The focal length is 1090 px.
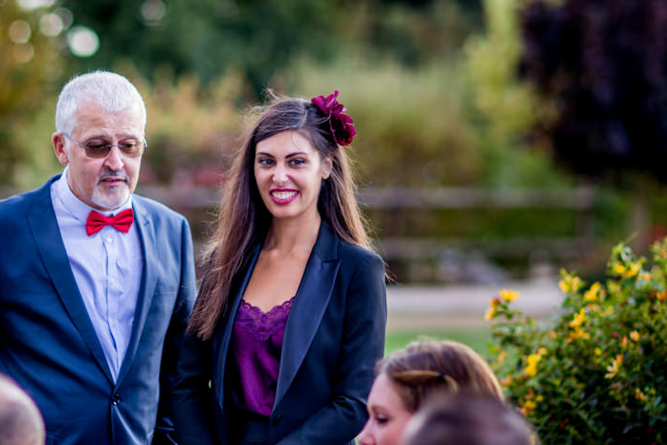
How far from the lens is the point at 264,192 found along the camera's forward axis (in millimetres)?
3512

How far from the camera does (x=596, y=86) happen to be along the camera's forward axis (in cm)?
1643

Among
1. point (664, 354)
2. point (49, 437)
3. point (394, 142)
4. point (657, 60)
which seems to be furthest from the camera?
point (394, 142)

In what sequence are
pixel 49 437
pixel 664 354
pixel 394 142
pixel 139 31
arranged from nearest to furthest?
pixel 49 437
pixel 664 354
pixel 394 142
pixel 139 31

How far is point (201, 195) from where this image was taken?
58.7ft

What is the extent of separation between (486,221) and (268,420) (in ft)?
58.8

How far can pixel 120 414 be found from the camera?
11.0 feet

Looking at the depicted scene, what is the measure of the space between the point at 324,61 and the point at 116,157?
3029 cm

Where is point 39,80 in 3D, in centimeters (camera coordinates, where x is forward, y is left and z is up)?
(1932, 530, 257)

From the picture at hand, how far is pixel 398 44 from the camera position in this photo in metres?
37.0

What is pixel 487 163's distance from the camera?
75.8 ft

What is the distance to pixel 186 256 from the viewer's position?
382 cm

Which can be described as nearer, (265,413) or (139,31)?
(265,413)

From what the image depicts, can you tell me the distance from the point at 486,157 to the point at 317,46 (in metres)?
11.5

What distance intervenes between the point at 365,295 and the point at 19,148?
726 inches

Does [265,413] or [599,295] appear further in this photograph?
[599,295]

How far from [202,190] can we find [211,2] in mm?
13526

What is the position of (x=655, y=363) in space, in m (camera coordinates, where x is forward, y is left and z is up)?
(4.00, -1.15, -0.51)

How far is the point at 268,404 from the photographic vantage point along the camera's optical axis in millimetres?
3375

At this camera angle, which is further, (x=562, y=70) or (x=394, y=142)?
(x=394, y=142)

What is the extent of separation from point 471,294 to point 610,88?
382cm

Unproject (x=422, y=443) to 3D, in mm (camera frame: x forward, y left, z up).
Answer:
(2058, -167, -416)

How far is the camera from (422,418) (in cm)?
211
